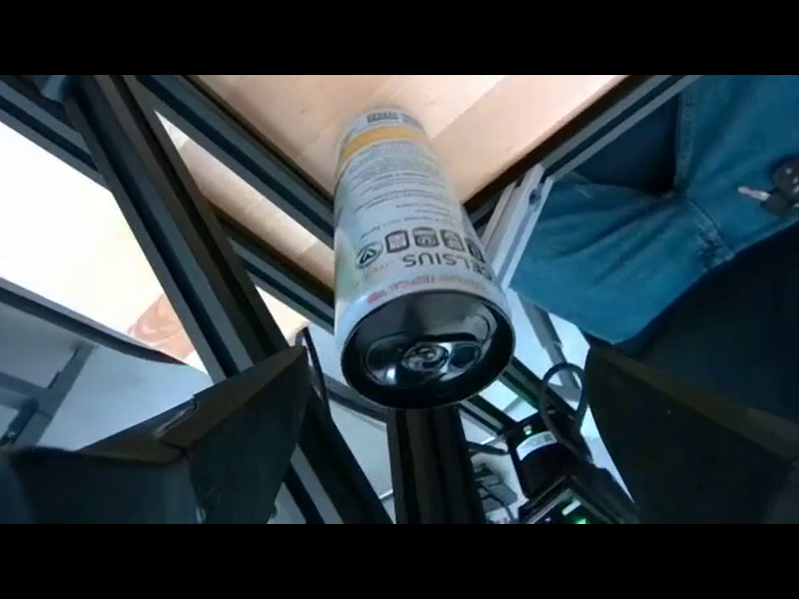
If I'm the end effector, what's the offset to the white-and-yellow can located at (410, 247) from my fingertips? Left by 0.5 cm, up by 2.2 cm, forward by 3.3 cm
